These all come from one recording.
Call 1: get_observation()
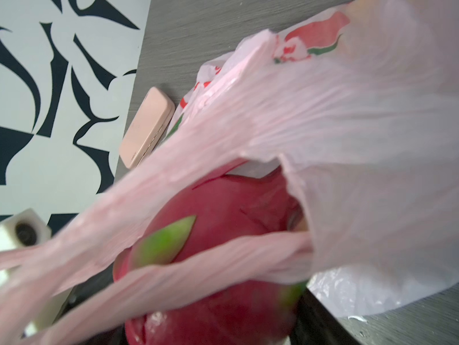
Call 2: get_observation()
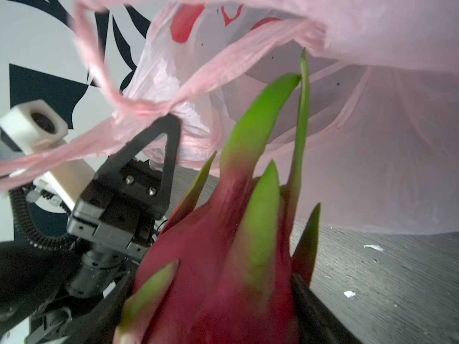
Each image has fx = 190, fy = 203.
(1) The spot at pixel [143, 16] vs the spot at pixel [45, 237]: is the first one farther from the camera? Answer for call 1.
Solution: Yep.
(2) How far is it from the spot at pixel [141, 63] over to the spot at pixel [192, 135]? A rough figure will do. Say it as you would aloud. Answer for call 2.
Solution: Six centimetres.
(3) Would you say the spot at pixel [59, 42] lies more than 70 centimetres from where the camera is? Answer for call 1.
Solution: Nope.
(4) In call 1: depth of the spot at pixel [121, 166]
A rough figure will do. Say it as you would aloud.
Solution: Forty-six centimetres.
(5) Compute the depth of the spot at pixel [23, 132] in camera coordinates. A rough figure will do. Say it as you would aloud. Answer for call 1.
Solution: Thirty-six centimetres.
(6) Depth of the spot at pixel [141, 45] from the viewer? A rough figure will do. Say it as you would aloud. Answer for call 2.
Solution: Fifty centimetres.
